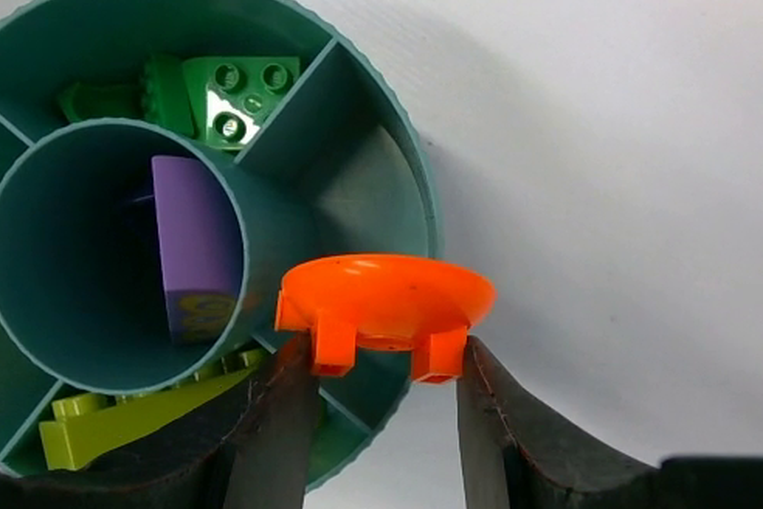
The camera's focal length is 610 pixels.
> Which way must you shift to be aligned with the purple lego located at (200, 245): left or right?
Left, as far as I can tell.
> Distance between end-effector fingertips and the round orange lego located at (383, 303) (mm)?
Estimated at 28 mm.
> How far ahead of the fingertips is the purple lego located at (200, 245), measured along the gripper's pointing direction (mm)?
About 10 mm.
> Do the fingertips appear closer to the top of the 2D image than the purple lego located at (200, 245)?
No.
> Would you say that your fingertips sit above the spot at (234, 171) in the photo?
No.
